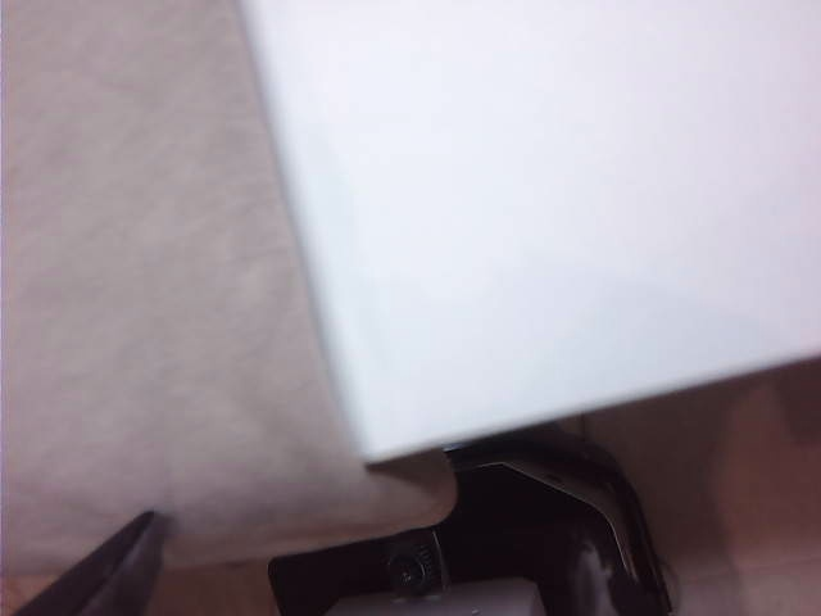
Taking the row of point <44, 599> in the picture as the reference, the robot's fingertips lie above it.
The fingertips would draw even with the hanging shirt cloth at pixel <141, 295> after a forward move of 0.026 meters.
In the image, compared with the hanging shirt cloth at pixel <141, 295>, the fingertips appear lower.
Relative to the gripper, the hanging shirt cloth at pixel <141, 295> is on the left.
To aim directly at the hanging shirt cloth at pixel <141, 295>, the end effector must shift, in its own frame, up.
